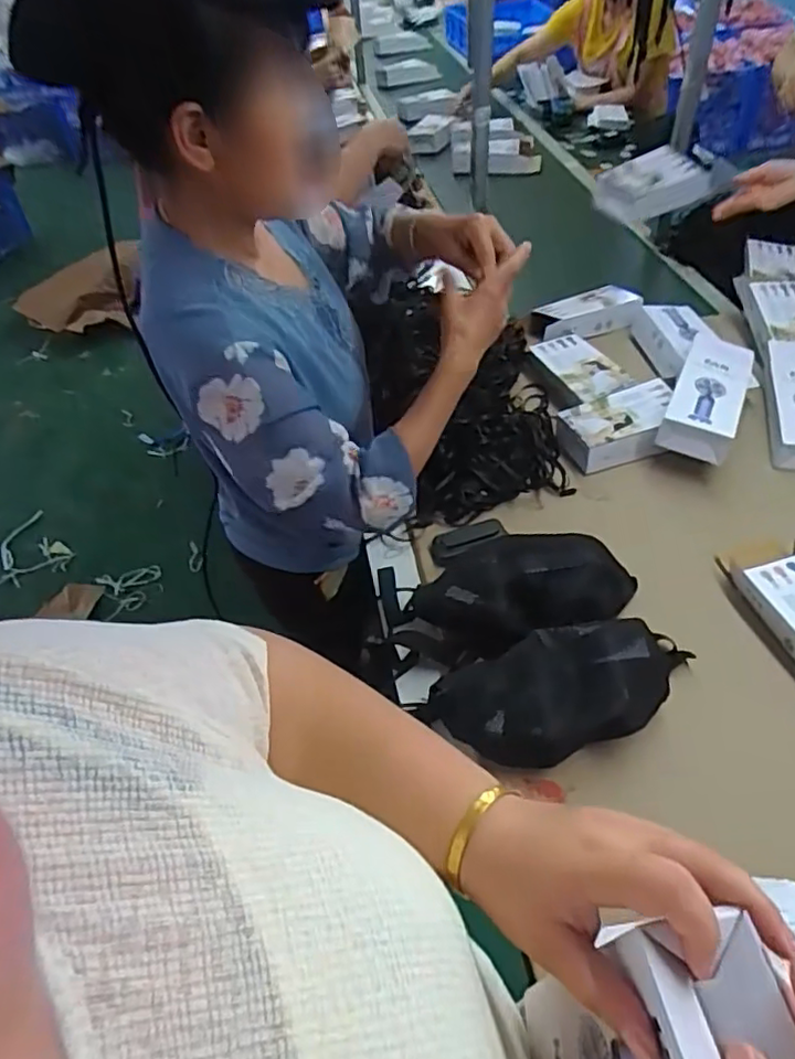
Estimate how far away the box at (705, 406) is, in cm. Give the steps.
Endpoints: (731, 343), (687, 457)
True size ≈ 18.3 cm
Size in the image = √((731 - 687)² + (457 - 343)²) = 122 px
Focal length ≈ 670 px
Distance = focal length × true size / size in the image = 670 × 18.3 / 122 = 100.5 cm
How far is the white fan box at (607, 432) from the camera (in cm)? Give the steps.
Endpoints: (556, 436), (671, 396)
True size ≈ 19.0 cm
Size in the image = √((671 - 556)² + (436 - 396)²) = 122 px
Distance = focal length × true size / size in the image = 670 × 19.0 / 122 = 104.3 cm
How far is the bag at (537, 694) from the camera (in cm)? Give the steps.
Endpoints: (450, 736), (675, 645)
True size ≈ 26.8 cm
Size in the image = √((675 - 450)² + (736 - 645)²) = 243 px
Distance = focal length × true size / size in the image = 670 × 26.8 / 243 = 73.9 cm
